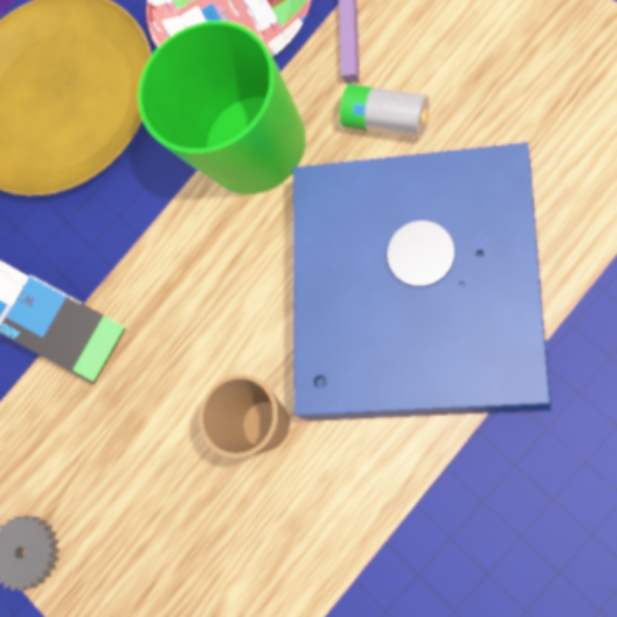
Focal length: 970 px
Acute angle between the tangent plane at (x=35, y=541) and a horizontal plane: 0°
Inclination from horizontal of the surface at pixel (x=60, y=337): 16°
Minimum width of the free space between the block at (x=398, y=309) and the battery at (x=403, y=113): 23 millimeters
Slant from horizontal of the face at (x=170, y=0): 32°
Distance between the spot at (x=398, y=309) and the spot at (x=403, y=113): 148 millimeters
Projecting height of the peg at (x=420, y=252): 7 millimeters
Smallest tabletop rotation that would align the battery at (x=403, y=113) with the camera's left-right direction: 15°
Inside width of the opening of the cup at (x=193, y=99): 94 millimeters
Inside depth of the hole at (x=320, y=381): 9 millimeters
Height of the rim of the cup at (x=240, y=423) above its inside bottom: 58 millimeters
